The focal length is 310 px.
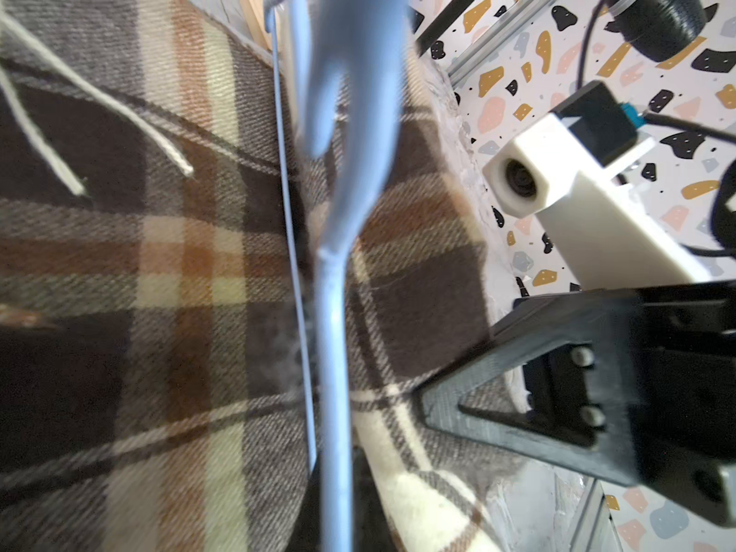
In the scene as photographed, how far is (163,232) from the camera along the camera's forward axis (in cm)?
12.2

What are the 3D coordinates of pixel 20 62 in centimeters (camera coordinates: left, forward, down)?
(12.1, 10.1, -7.0)

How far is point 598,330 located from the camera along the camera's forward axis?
11.6 centimetres

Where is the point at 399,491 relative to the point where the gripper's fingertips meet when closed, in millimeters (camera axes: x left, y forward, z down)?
(-19, 24, 23)

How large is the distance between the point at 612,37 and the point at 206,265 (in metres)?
0.69

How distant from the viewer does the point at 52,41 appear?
11.1 centimetres

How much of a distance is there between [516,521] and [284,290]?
13.19 inches

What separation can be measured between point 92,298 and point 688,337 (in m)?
0.20

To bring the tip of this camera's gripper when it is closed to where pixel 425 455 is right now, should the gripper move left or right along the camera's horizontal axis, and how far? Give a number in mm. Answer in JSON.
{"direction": "right", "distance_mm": 29}

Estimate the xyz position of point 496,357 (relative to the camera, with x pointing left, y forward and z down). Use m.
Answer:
(-0.048, 0.122, 0.029)

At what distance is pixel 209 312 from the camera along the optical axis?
0.12m

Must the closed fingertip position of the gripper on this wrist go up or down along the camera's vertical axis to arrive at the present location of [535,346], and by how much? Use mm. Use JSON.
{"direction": "up", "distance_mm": 29}

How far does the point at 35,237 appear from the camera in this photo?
90mm

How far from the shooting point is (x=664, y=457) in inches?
4.35

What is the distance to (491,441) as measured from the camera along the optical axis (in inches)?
4.73

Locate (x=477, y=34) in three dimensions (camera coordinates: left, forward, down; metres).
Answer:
(-0.198, 0.606, -0.417)

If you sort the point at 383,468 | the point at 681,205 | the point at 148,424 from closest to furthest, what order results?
1. the point at 148,424
2. the point at 383,468
3. the point at 681,205

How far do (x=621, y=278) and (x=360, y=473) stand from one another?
5.23 inches

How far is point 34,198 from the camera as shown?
0.09 m

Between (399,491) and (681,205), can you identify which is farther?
(681,205)

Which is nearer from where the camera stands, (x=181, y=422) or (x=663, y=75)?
(x=181, y=422)

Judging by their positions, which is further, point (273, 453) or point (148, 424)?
point (273, 453)

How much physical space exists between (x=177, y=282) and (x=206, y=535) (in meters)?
0.09

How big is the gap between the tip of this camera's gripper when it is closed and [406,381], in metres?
0.04

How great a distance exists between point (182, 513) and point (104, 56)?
0.17 meters

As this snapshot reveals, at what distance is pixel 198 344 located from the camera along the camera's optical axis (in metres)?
0.12

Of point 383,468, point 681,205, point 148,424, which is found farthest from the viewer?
point 681,205
